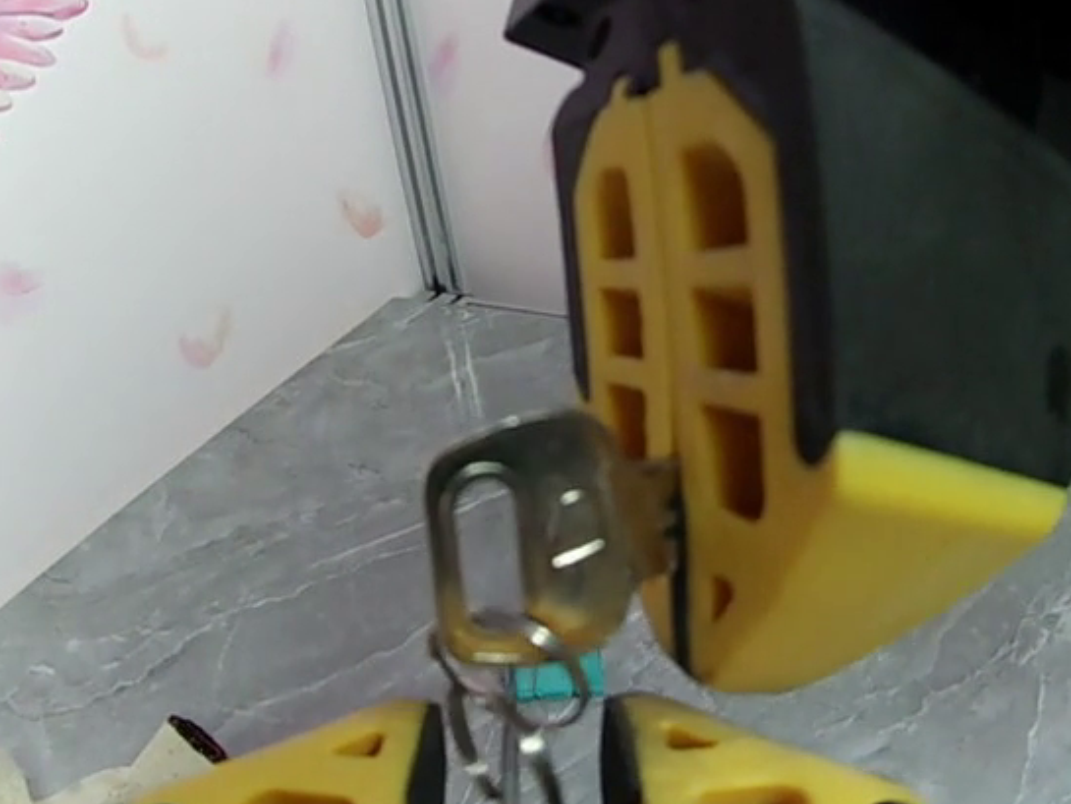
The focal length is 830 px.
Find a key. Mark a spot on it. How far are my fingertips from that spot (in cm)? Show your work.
Where the fingertips would meet: at (551, 720), depth ≈ 9.0 cm
Key: at (594, 508), depth ≈ 7.8 cm
Ahead = object depth - fingertip depth = 7.8 - 9.0 = -1.2 cm
Right of the fingertips ≈ 0.4 cm
Down from the fingertips ≈ -3.0 cm
Total distance = sqrt(ahead^2 + right^2 + down^2) = sqrt((-1.2)^2 + 0.4^2 + (-3.0)^2) = 3.3 cm
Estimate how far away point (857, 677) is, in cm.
37.7
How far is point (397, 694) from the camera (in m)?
0.419
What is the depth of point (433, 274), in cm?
95.1
